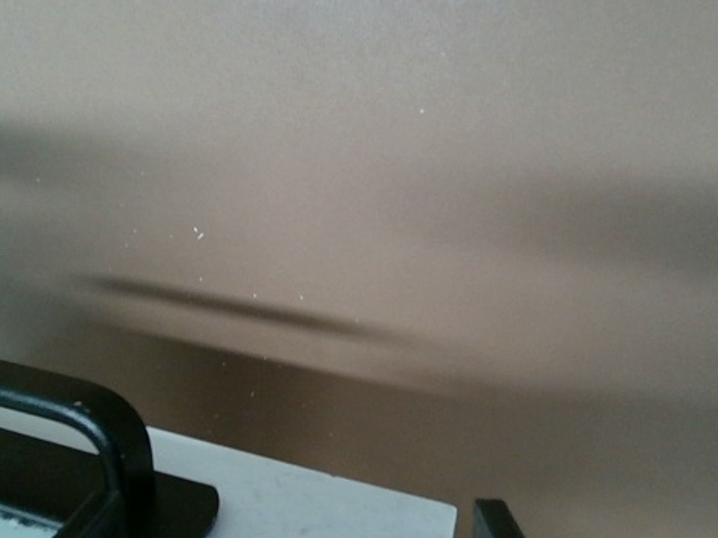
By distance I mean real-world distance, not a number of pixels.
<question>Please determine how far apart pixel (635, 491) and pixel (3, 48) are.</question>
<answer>about 14.8 inches</answer>
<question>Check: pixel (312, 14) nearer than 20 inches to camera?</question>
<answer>yes</answer>
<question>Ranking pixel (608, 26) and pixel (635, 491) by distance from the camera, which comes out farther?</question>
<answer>pixel (635, 491)</answer>
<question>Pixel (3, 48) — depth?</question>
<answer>about 11.8 inches</answer>
